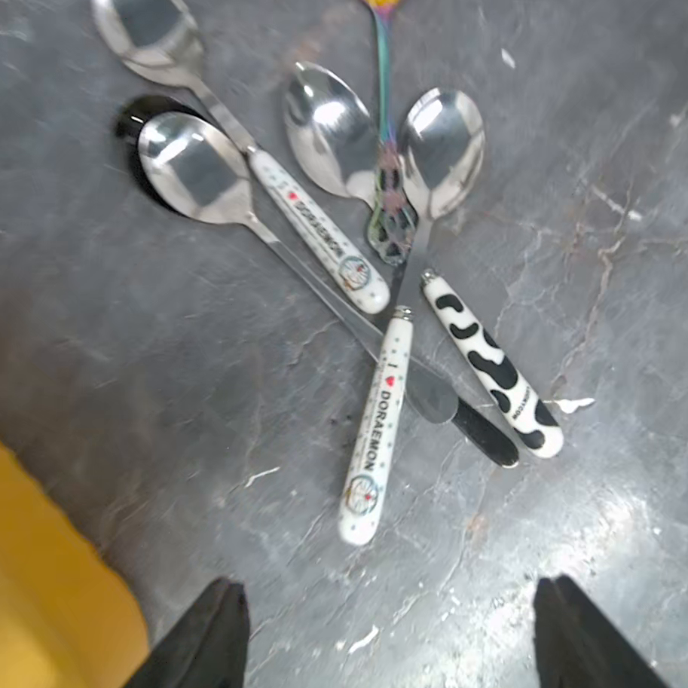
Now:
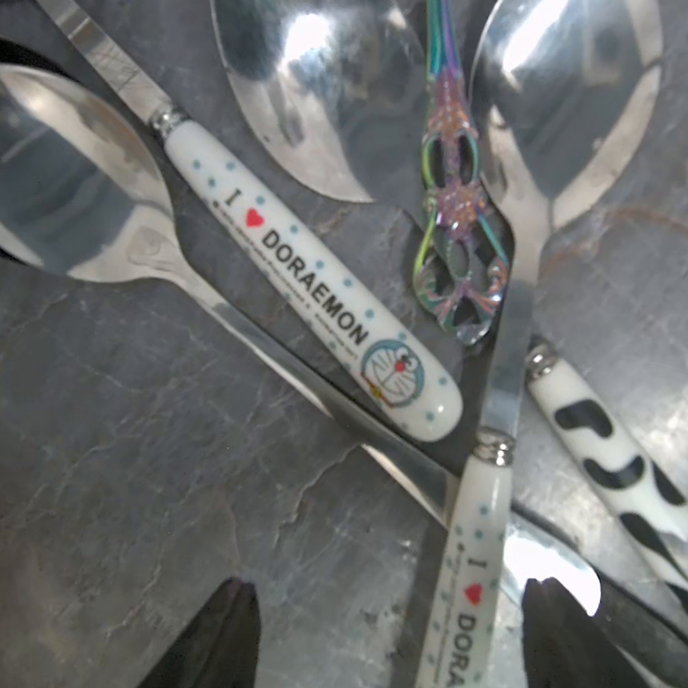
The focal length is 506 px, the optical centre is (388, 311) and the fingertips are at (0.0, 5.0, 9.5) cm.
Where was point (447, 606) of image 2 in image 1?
[376, 388]
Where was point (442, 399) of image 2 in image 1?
[379, 288]
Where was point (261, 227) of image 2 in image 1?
[295, 200]
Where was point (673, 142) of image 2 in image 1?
[496, 182]
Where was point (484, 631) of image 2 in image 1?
[395, 402]
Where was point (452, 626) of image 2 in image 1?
[378, 398]
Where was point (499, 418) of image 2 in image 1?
[406, 301]
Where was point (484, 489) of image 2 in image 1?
[398, 330]
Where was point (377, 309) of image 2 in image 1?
[348, 242]
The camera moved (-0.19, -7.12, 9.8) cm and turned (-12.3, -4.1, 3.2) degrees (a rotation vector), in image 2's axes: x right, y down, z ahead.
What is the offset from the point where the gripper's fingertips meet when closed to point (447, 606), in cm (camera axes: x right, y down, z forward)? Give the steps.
Match in image 1: (376, 388)
Lens distortion: small
Without the rotation = (376, 388) rotated by (12.3, 4.1, -3.2) degrees = (414, 278)
Disparity in y = 278 − 606 = -328 px
Pixels from centre = 278 − 311 = -33 px
Depth = (focal length × move down − pixels from centre × move ahead) ÷ disparity = (506 × (-7.12) − (-33) × 9.8) ÷ (-328) = (-3602.72 − (-323.4)) ÷ (-328) = -3279.32 ÷ (-328) = 10.0 cm
Right of the camera ≈ 1.2 cm
Down from the camera ≈ 5.5 cm
From the fingertips = (right, down, depth) − fingertips = (1.2, 5.5, 10.0) − (0.0, 5.0, 9.5) = (1.2, 0.5, 0.5) cm
Between the fingers? yes
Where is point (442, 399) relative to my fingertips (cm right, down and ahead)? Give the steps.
Match in image 1: (379, 288)
Lens distortion: small
Without the rotation = (379, 288) rotated by (12.3, 4.1, -3.2) degrees = (411, 176)
Disparity in y = 176 − 399 = -223 px
Pixels from centre = 176 − 311 = -135 px
Depth = (focal length × move down − pixels from centre × move ahead) ÷ disparity = (506 × (-7.12) − (-135) × 9.8) ÷ (-223) = (-3602.72 − (-1323)) ÷ (-223) = -2279.72 ÷ (-223) = 10.2 cm
Right of the camera ≈ 1.1 cm
Down from the camera ≈ 1.6 cm
From the fingertips = (right, down, depth) − fingertips = (1.1, 1.6, 10.2) − (0.0, 5.0, 9.5) = (1.1, -3.4, 0.7) cm
Between the fingers? no
